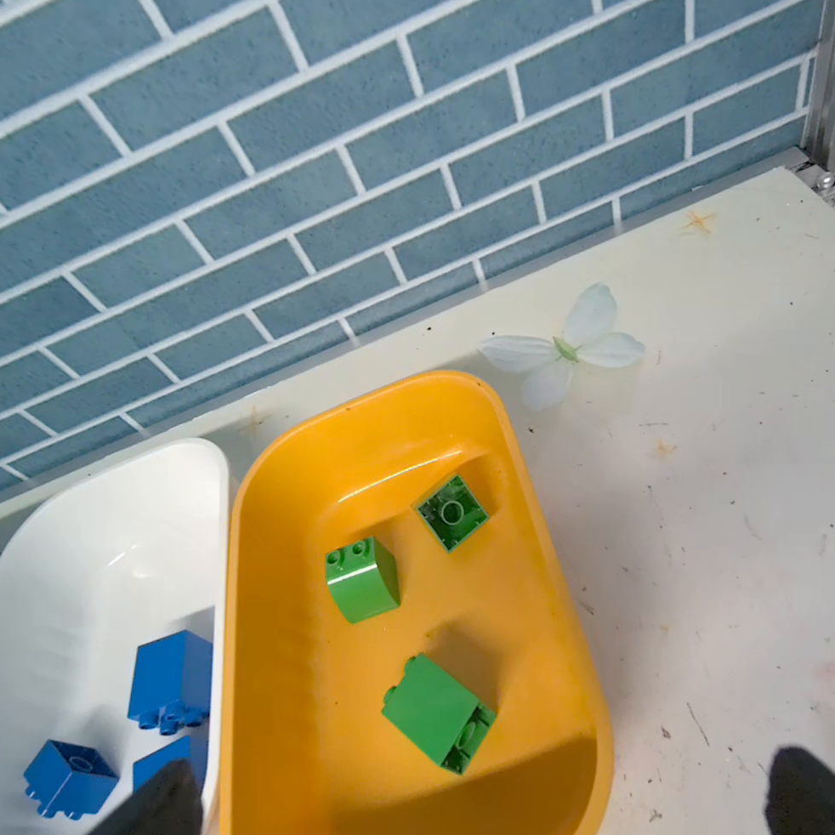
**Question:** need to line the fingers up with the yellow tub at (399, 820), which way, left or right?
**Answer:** To bring the tool in line with the yellow tub at (399, 820), nudge it left.

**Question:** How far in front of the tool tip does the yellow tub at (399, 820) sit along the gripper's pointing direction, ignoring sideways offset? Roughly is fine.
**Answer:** In the gripper's forward direction, the gap from the tips to the yellow tub at (399, 820) measures 11 cm.

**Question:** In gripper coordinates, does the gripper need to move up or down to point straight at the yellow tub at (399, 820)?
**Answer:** To aim directly at the yellow tub at (399, 820), the end effector must shift, in its own frame, down.

